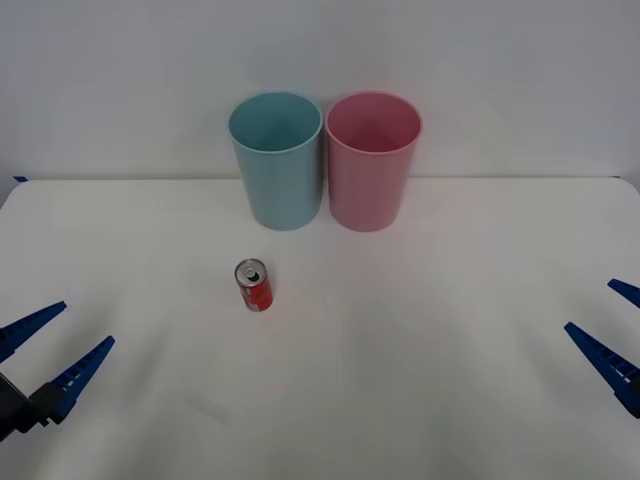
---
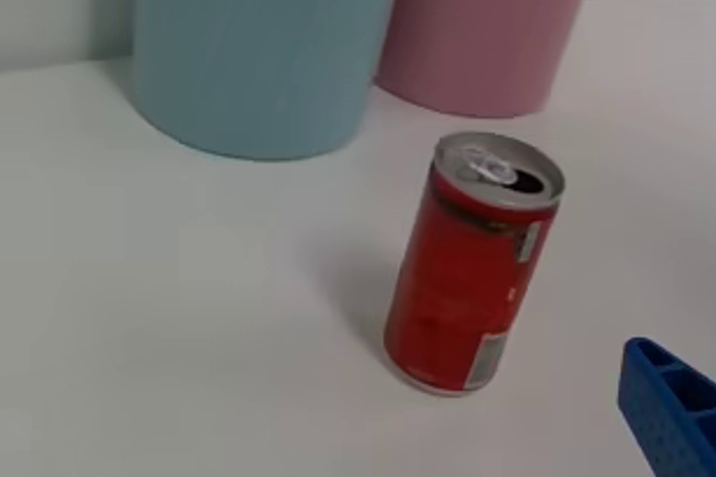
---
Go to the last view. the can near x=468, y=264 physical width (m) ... 0.048
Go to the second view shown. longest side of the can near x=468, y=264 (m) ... 0.112
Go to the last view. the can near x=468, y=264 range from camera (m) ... 0.356
